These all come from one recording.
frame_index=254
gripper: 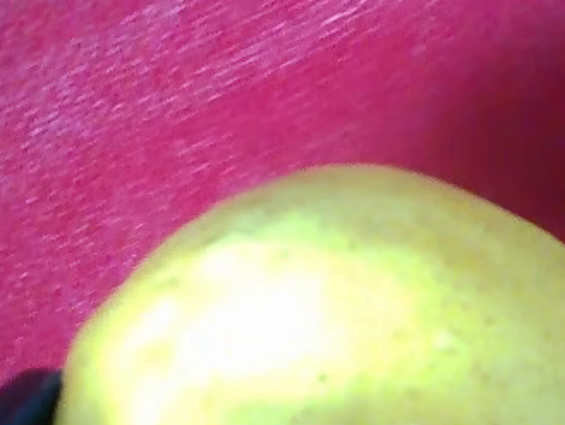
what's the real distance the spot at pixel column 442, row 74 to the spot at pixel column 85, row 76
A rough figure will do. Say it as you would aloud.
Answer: nine centimetres
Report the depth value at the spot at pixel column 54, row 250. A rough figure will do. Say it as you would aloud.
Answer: twenty-eight centimetres
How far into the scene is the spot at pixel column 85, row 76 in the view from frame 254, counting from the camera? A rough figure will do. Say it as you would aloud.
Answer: twenty-six centimetres
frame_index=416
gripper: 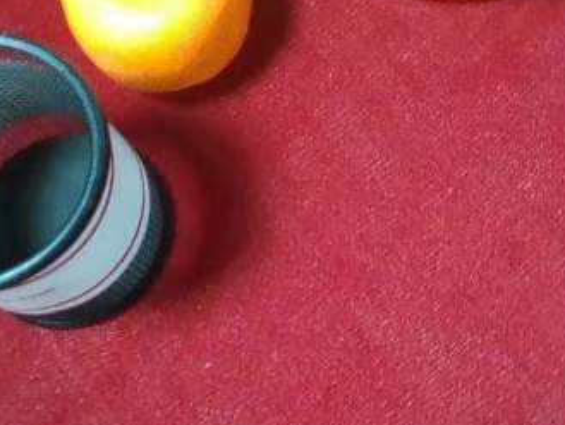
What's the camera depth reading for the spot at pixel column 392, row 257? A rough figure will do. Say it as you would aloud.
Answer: forty-two centimetres
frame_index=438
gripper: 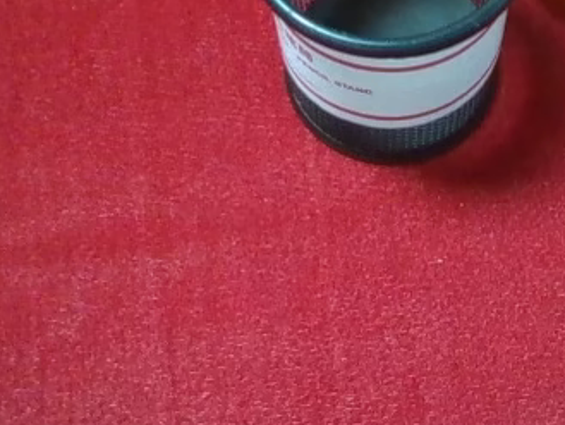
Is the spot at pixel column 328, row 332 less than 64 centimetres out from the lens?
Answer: yes
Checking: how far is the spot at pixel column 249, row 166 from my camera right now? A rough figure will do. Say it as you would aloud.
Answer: forty centimetres
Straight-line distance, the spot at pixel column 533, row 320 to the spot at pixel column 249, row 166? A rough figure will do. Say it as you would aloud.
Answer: twelve centimetres
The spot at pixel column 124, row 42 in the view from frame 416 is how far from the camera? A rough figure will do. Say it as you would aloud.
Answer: forty centimetres
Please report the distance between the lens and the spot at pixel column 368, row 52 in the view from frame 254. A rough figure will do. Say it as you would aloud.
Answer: twenty-six centimetres
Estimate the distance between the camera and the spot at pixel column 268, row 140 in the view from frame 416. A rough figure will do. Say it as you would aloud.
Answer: forty-four centimetres
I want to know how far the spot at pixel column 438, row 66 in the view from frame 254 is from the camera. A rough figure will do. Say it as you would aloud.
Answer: twenty-six centimetres
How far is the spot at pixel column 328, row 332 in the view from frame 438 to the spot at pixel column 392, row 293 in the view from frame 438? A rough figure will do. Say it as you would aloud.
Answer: three centimetres
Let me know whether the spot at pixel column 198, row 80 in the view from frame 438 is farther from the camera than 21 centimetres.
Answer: yes
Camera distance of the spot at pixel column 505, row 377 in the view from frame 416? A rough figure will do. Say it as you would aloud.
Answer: forty centimetres
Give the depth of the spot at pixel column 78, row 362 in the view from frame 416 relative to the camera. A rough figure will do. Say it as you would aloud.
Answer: forty-two centimetres
